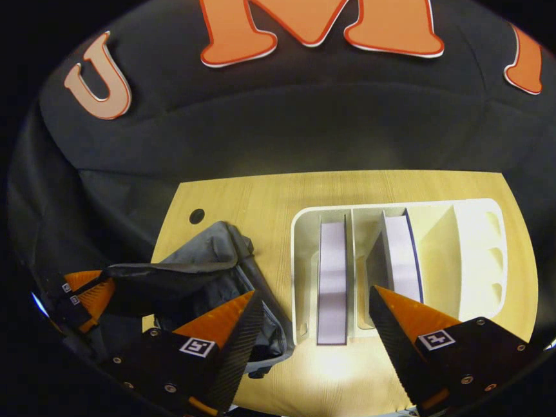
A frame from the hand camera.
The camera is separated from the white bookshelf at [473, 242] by 209mm.
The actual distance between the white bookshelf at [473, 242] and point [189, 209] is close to 713mm.
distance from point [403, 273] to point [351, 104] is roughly 322mm
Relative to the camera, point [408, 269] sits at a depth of 171mm.
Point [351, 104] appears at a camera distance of 312mm.
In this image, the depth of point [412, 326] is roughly 72mm.
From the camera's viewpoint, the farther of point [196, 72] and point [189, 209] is point [189, 209].
